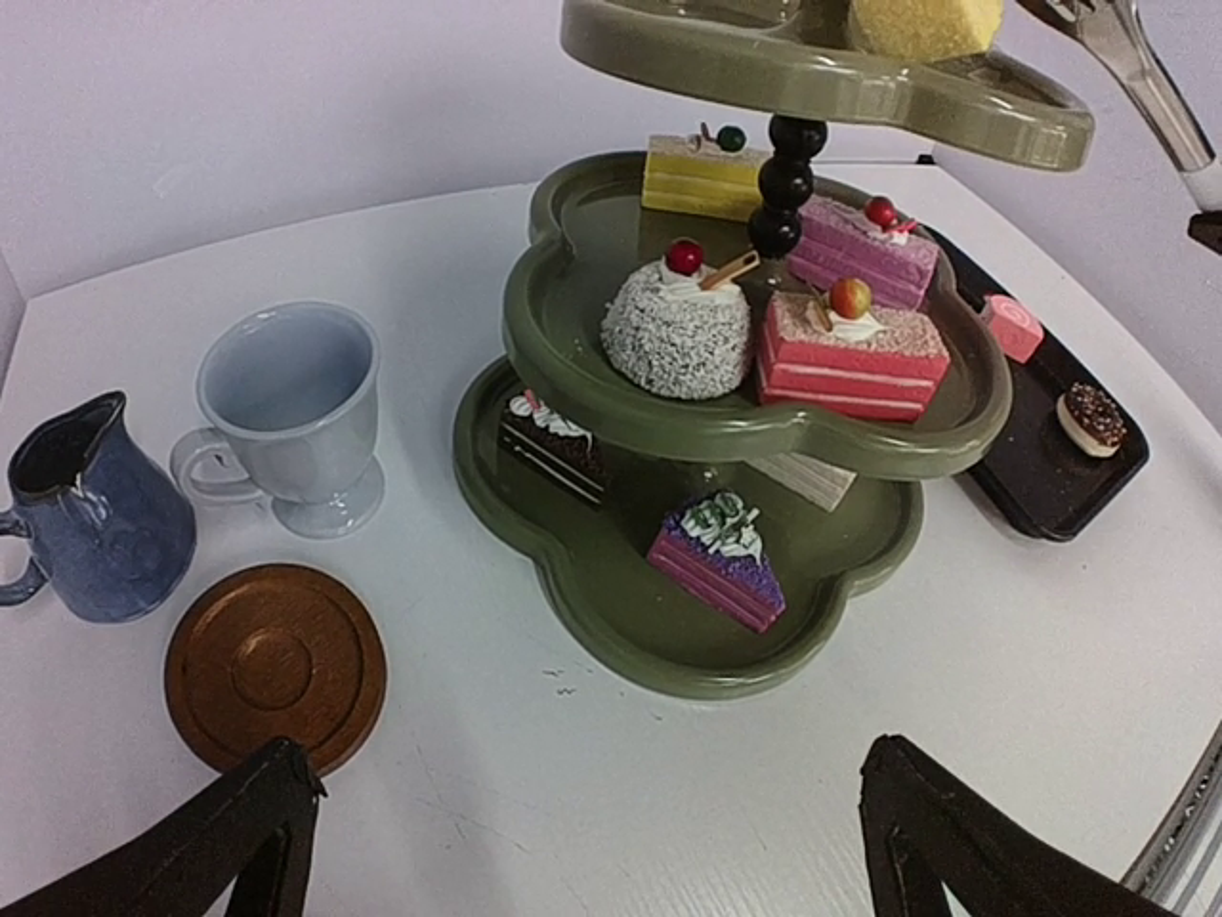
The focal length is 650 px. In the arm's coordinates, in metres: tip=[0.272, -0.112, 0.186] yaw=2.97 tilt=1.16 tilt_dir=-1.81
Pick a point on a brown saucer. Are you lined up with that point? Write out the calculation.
Brown saucer: pixel (273, 654)
Where the gripper would land if lowered vertically: (532, 863)
Error right in the picture ~ -0.127 m
Error up in the picture ~ 0.082 m
Picture right, in the arm's axes = (cos(yaw), sin(yaw)) = (cos(2.97), sin(2.97)) = (-0.985, 0.171)
Picture up, in the arm's axes = (-sin(yaw), cos(yaw)) = (-0.171, -0.985)
Move = error right * picture right + error up * picture up = -0.127 * (-0.985, 0.171) + 0.082 * (-0.171, -0.985) = (0.111, -0.102) m
New position = tip + move = (0.272, -0.112) + (0.111, -0.102) = (0.383, -0.214) m
Length of the move = sqrt(0.111**2 + (-0.102)**2) = 0.151 m
Lined up (within 0.02 m)? 0.151 >= 0.02, so no
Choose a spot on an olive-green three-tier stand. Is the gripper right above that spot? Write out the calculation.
Olive-green three-tier stand: pixel (770, 56)
Where the gripper would land if lowered vertically: (532, 863)
Error right in the picture ~ 0.033 m
Error up in the picture ~ 0.136 m
Picture right, in the arm's axes = (cos(yaw), sin(yaw)) = (cos(2.97), sin(2.97)) = (-0.985, 0.171)
Picture up, in the arm's axes = (-sin(yaw), cos(yaw)) = (-0.171, -0.985)
Move = error right * picture right + error up * picture up = 0.033 * (-0.985, 0.171) + 0.136 * (-0.171, -0.985) = (-0.056, -0.128) m
New position = tip + move = (0.272, -0.112) + (-0.056, -0.128) = (0.216, -0.240) m
Length of the move = sqrt((-0.056)**2 + (-0.128)**2) = 0.140 m
Lined up (within 0.02 m)? 0.140 >= 0.02, so no
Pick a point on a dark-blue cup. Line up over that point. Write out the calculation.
Dark-blue cup: pixel (104, 516)
Where the gripper would land if lowered vertically: (532, 863)
Error right in the picture ~ -0.211 m
Error up in the picture ~ 0.113 m
Picture right, in the arm's axes = (cos(yaw), sin(yaw)) = (cos(2.97), sin(2.97)) = (-0.985, 0.171)
Picture up, in the arm's axes = (-sin(yaw), cos(yaw)) = (-0.171, -0.985)
Move = error right * picture right + error up * picture up = -0.211 * (-0.985, 0.171) + 0.113 * (-0.171, -0.985) = (0.189, -0.147) m
New position = tip + move = (0.272, -0.112) + (0.189, -0.147) = (0.461, -0.259) m
Length of the move = sqrt(0.189**2 + (-0.147)**2) = 0.239 m
Lined up before the move (within 0.02 m)? 0.239 >= 0.02, so no
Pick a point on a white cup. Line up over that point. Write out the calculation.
White cup: pixel (287, 386)
Where the gripper would land if lowered vertically: (532, 863)
Error right in the picture ~ -0.141 m
Error up in the picture ~ 0.204 m
Picture right, in the arm's axes = (cos(yaw), sin(yaw)) = (cos(2.97), sin(2.97)) = (-0.985, 0.171)
Picture up, in the arm's axes = (-sin(yaw), cos(yaw)) = (-0.171, -0.985)
Move = error right * picture right + error up * picture up = -0.141 * (-0.985, 0.171) + 0.204 * (-0.171, -0.985) = (0.104, -0.225) m
New position = tip + move = (0.272, -0.112) + (0.104, -0.225) = (0.376, -0.337) m
Length of the move = sqrt(0.104**2 + (-0.225)**2) = 0.248 m
Lined up before the move (within 0.02 m)? 0.248 >= 0.02, so no
